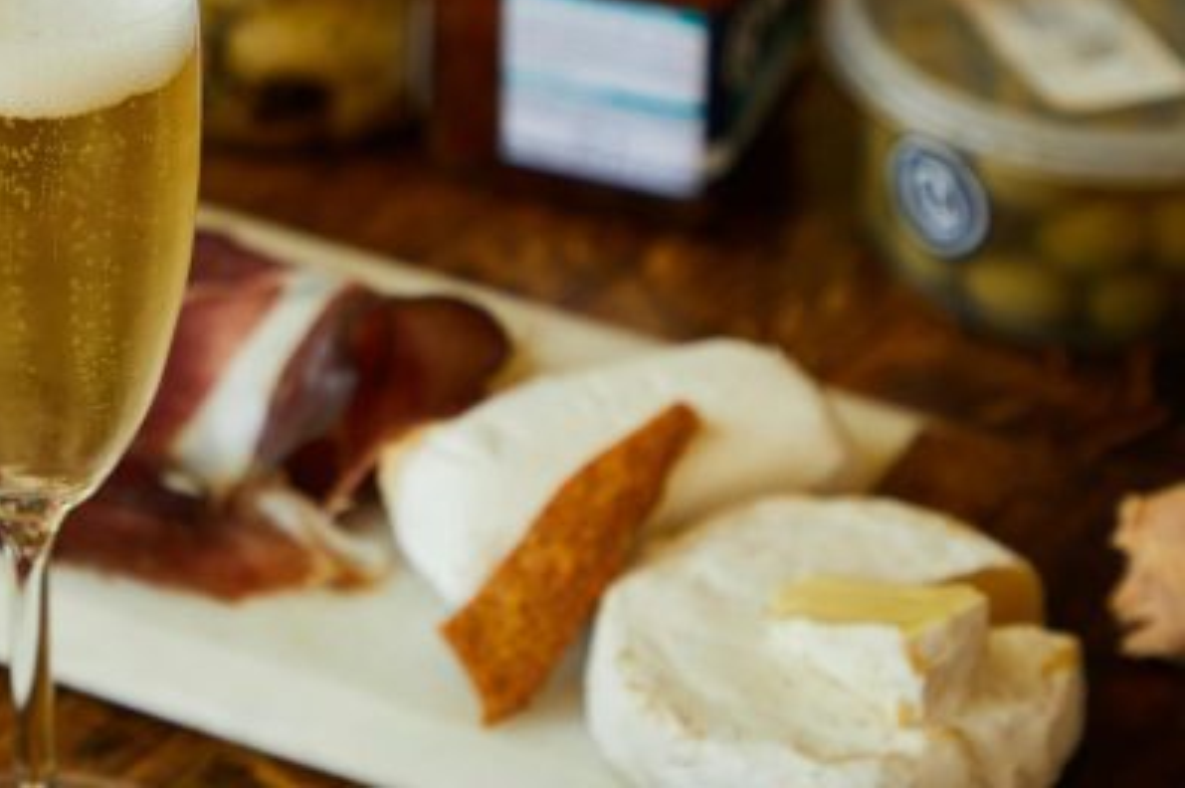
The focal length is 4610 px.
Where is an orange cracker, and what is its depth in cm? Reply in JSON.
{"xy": [562, 565], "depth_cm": 94.1}
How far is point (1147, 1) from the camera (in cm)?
109.1
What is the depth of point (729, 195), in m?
1.124
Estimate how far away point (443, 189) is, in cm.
113.0
